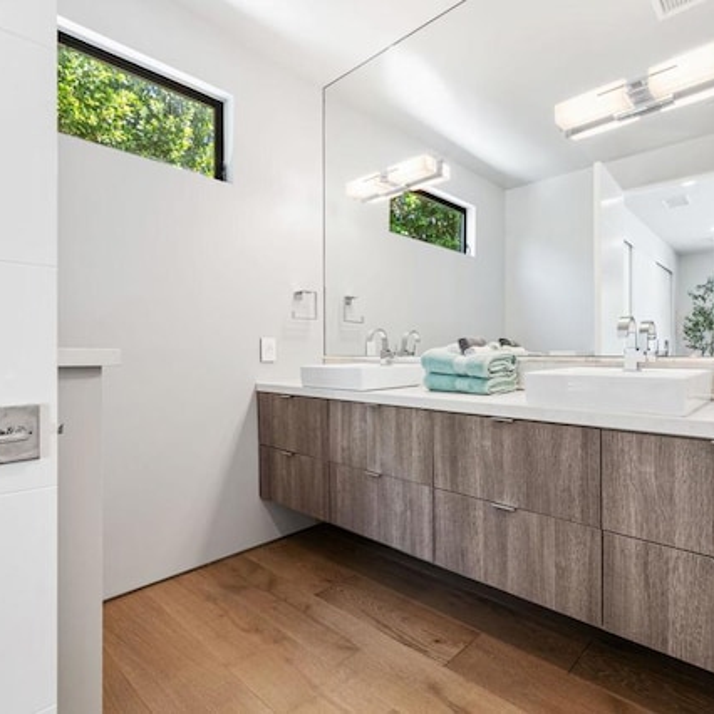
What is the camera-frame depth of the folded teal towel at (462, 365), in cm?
181.2
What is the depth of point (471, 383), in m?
1.821
